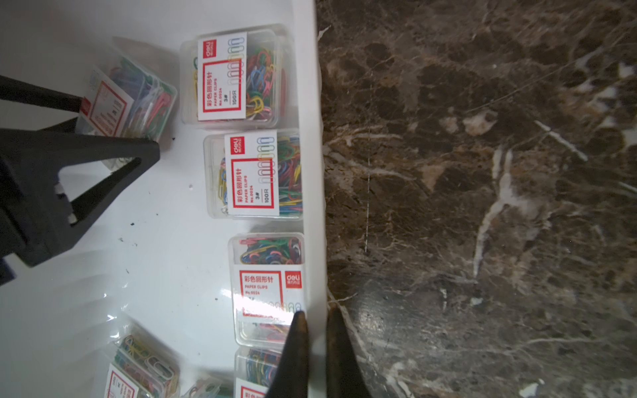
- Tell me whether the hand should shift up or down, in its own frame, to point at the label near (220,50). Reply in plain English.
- For pointing at the label near (220,50), the required vertical shift in the tool frame is up.
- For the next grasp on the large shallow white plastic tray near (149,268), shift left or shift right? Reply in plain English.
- The lateral correction needed for the large shallow white plastic tray near (149,268) is to the left.
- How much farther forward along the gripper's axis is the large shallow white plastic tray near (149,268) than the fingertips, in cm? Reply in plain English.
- The forward distance from the fingertips along the tool axis to the large shallow white plastic tray near (149,268) is 7.8 centimetres.
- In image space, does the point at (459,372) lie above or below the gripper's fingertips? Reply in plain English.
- The point at (459,372) appears below the gripper's fingertips in the image.
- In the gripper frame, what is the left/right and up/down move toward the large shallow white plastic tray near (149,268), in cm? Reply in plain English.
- In the gripper's frame, pointing the fingers straight at the large shallow white plastic tray near (149,268) calls for a shift of 14.1 centimetres to the left and 4.4 centimetres down.
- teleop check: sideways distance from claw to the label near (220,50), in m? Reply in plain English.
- The sideways correction needed to align the end effector with the label near (220,50) is 0.059 metres to the left.
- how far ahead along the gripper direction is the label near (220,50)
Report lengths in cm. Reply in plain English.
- Ignoring sideways offset, the label near (220,50) is ahead of the fingertips along the approach axis by 9.2 centimetres.
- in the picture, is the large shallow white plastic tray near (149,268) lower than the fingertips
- No.
